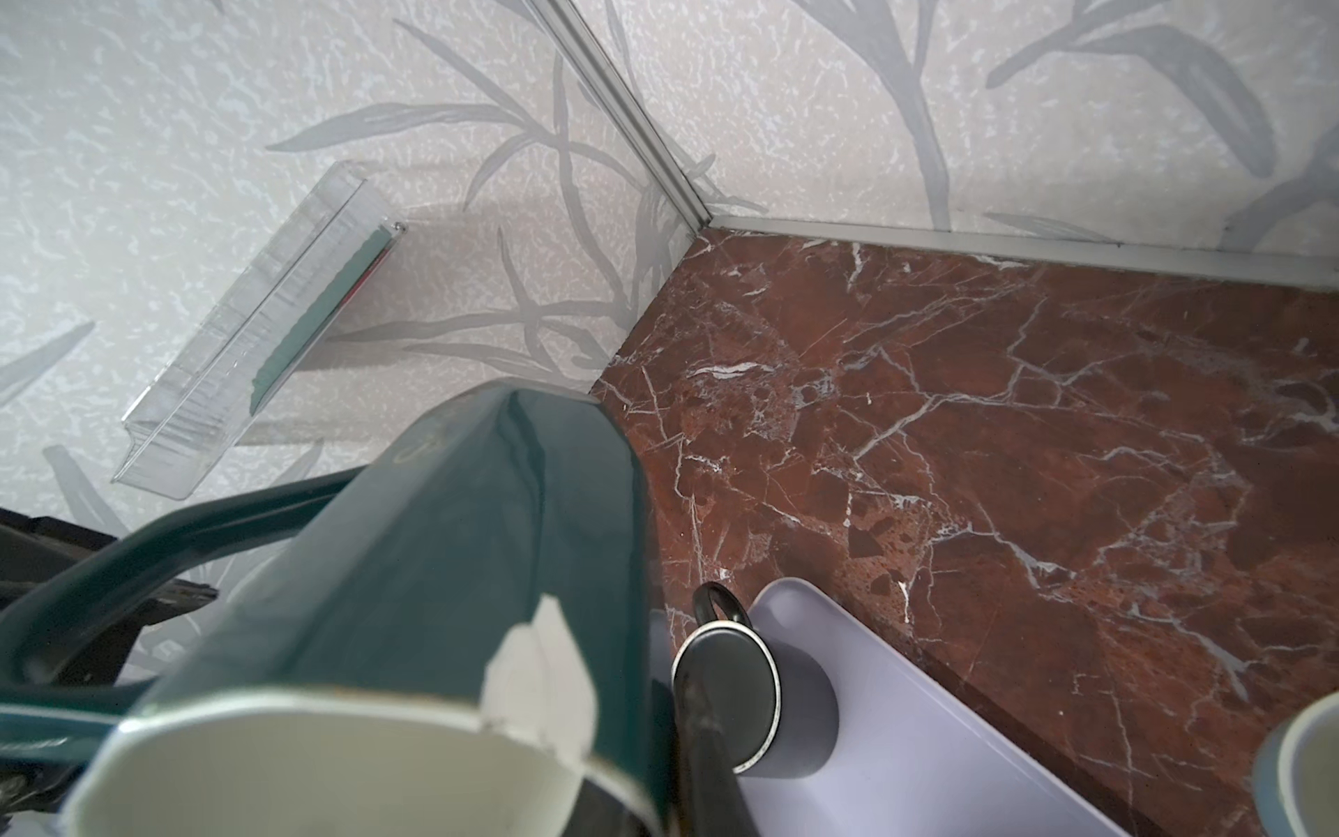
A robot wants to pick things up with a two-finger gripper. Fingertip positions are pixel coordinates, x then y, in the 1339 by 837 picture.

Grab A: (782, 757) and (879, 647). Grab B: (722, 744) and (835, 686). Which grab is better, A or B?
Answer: B

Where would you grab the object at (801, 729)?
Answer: [[754, 620], [773, 789]]

